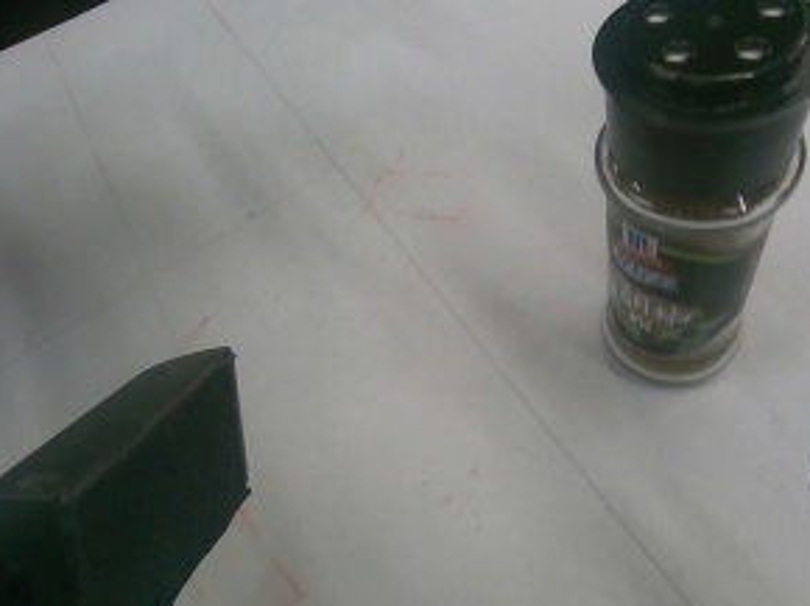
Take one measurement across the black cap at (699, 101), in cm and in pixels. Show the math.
True span ≈ 3.3 cm
Edges: (607, 101), (808, 101)
Span in pixels = 808 − 607 = 201 px
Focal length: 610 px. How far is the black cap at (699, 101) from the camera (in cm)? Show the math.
Depth = focal length × true span ÷ span in pixels = 610 × 3.3 ÷ 201 = 10.0 cm
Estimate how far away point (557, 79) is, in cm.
26.5
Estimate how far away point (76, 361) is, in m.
0.234
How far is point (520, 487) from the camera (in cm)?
17.7
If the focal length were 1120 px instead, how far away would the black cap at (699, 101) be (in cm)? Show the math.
Depth = focal length × true span ÷ span in pixels = 1120 × 3.3 ÷ 201 = 18.4 cm
